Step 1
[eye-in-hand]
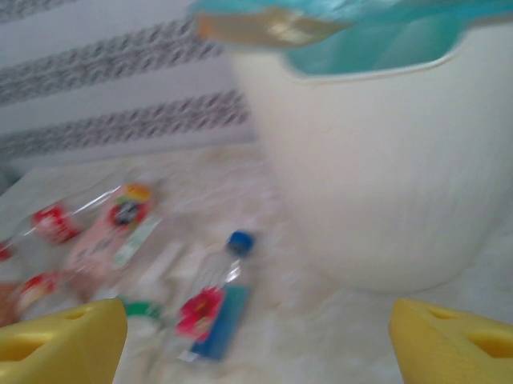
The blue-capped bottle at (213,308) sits 0.301 m from the camera.
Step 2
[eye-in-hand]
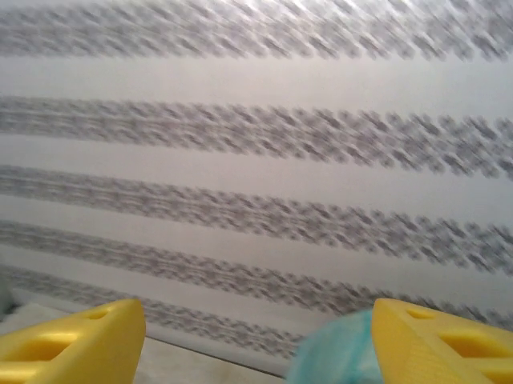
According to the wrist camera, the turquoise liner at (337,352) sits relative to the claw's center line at 0.239 m down.
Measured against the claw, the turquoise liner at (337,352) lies right.
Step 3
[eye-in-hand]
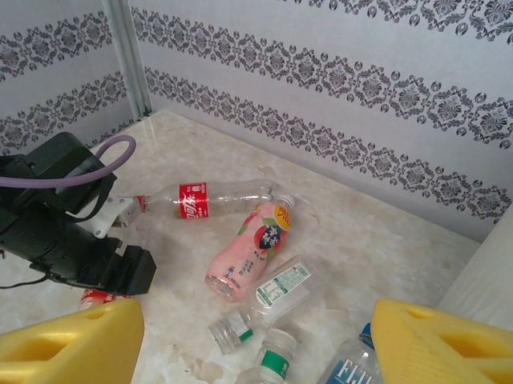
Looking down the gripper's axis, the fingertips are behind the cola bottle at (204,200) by 0.404 m.
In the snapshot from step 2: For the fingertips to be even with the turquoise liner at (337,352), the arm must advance 0.170 m.
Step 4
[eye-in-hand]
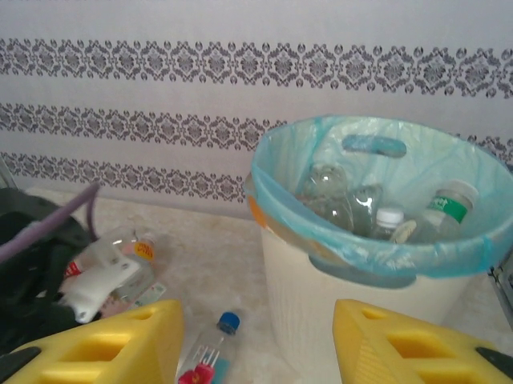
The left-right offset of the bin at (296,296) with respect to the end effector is 0.043 m to the right.
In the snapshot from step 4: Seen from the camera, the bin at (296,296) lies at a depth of 0.335 m.
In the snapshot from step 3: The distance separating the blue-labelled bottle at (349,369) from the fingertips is 0.317 m.
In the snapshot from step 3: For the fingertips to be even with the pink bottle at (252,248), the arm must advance 0.310 m.
